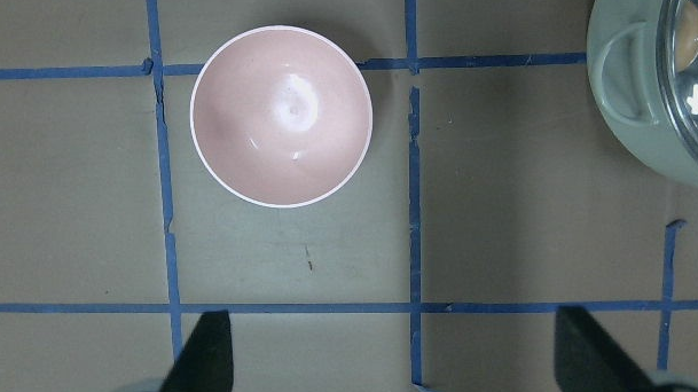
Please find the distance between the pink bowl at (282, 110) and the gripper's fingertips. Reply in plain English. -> The fingertips are 344 mm from the pink bowl.
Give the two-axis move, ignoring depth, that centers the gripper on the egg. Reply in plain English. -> Slide 246 mm to the right and 110 mm up.
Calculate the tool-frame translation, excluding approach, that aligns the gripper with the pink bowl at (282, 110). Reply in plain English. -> The in-plane displacement from the gripper axis to the pink bowl at (282, 110) amounts to 73 mm to the left and 43 mm up.
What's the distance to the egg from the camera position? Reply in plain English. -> The egg sits about 399 mm away.
